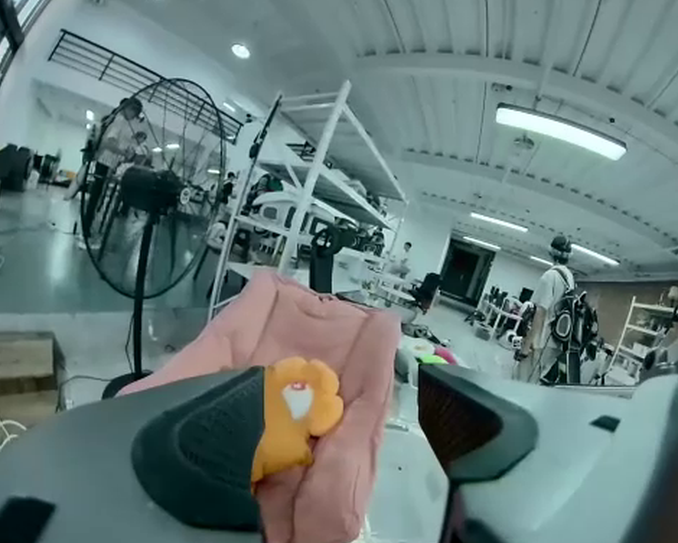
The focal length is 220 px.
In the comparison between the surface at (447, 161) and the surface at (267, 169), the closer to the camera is the surface at (267, 169).
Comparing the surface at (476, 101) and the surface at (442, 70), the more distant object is the surface at (476, 101).
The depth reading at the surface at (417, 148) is 3.0 m.
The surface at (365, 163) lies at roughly 1.9 m from the camera.
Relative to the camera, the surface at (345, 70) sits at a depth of 1.7 m.
